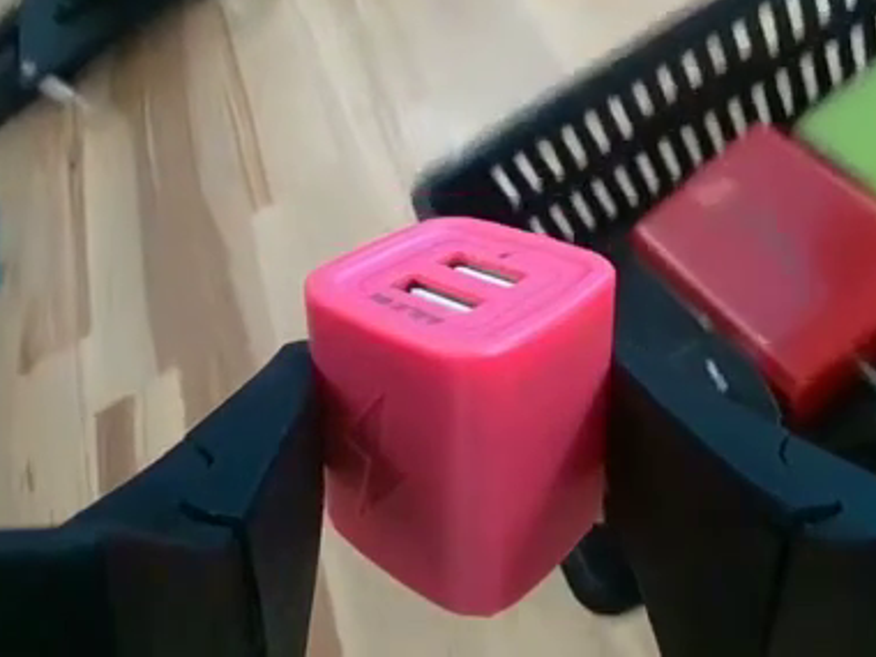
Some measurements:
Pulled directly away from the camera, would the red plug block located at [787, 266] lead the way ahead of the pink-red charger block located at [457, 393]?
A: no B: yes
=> B
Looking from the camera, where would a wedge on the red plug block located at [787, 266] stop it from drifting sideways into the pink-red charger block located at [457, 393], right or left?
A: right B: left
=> B
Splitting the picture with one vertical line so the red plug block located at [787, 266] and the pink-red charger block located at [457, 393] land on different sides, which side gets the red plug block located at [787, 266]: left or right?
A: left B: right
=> B
